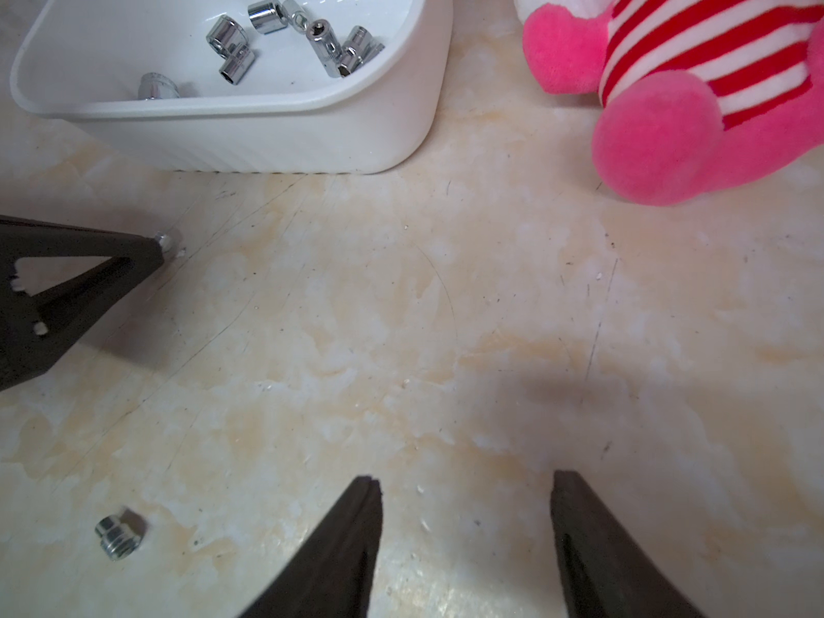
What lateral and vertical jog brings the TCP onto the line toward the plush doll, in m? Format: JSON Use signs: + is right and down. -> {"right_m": 0.082, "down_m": -0.091}
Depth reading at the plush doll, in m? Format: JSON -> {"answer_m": 0.113}
